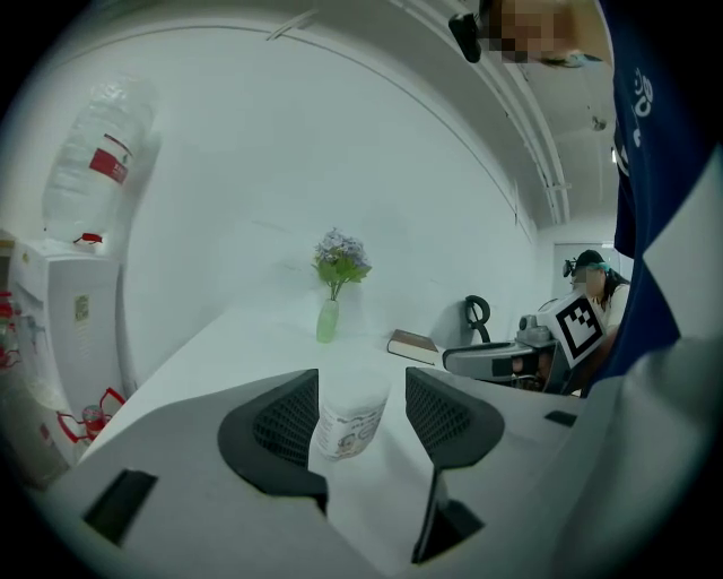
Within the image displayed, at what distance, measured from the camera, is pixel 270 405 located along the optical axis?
0.054m

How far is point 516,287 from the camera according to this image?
1624 millimetres

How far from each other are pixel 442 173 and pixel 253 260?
1.094 metres

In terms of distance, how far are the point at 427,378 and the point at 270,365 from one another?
1.026 ft

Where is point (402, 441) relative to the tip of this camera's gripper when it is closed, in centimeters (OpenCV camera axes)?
(4.4, 14.7, 6.5)

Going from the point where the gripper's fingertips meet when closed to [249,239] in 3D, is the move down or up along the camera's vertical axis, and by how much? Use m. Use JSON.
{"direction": "up", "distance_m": 0.213}

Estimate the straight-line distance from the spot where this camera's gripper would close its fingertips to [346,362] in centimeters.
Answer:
32.7

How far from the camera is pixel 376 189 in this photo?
2.219 feet

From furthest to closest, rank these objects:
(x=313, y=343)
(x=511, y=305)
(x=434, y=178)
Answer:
1. (x=511, y=305)
2. (x=434, y=178)
3. (x=313, y=343)

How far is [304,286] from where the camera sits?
0.579 metres

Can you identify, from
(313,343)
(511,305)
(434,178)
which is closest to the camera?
(313,343)

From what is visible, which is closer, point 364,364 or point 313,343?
point 364,364

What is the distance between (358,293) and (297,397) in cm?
60.5

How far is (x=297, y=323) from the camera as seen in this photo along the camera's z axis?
57.5 centimetres

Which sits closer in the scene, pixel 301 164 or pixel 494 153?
pixel 301 164

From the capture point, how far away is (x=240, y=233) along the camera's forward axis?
1.552 ft

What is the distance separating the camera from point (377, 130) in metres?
0.650

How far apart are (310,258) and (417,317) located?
0.587 metres

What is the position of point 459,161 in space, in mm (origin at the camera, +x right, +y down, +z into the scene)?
(683, -899, 949)

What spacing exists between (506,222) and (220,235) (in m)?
2.189

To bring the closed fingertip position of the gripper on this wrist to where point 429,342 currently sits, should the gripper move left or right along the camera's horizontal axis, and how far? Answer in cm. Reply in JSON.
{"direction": "right", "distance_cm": 26.7}

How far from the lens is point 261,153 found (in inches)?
18.19

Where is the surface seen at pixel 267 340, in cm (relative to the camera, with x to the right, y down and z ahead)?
(-24.0, 13.4, 38.8)

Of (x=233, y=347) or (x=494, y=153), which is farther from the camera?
(x=494, y=153)

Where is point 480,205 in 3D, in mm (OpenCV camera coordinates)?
(911, -640, 1089)

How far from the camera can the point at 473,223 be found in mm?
1045

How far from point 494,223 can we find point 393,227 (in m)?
1.151
